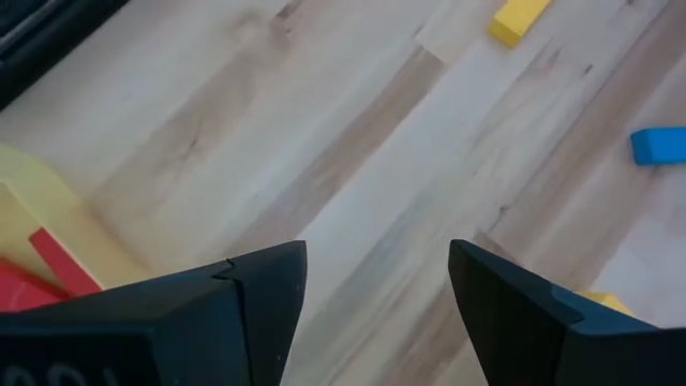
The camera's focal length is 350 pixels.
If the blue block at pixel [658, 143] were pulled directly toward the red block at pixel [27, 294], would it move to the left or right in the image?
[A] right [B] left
[B]
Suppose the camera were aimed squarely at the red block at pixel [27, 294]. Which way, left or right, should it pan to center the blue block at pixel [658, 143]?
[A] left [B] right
[B]
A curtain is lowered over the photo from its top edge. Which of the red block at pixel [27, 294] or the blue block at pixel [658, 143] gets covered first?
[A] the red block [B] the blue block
[B]
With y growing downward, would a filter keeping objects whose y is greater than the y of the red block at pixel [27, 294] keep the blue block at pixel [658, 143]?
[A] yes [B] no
[B]
